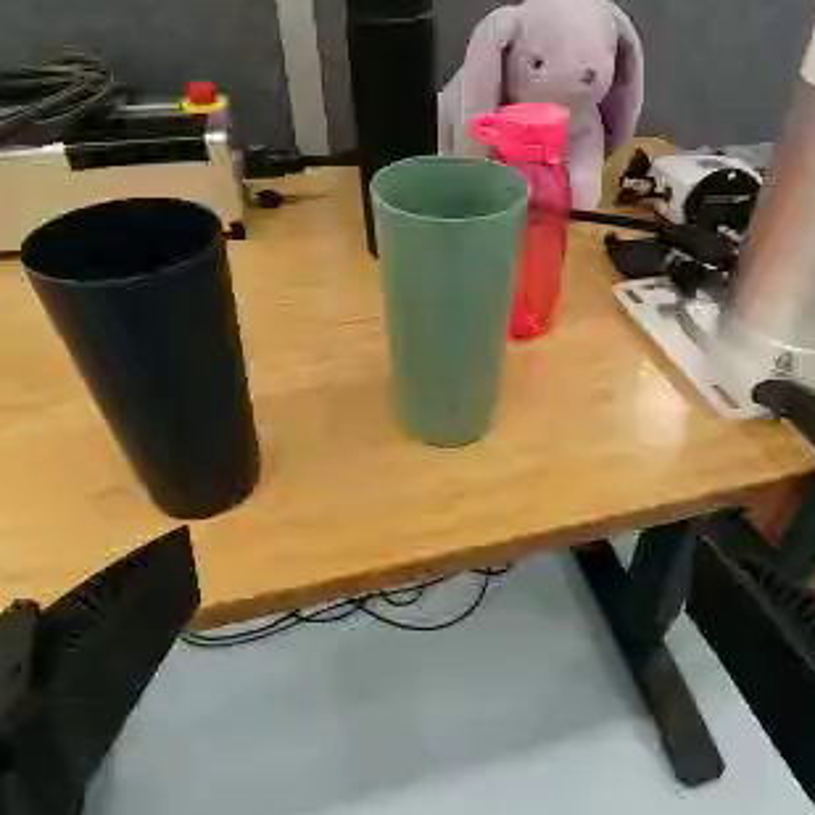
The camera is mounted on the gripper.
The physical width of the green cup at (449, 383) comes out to 70 mm.
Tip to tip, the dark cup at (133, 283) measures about 177 mm.
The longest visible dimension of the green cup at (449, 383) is 179 mm.
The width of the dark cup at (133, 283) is 78 mm.
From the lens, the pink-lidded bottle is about 426 mm away.
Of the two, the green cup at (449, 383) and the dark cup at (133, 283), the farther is the green cup.
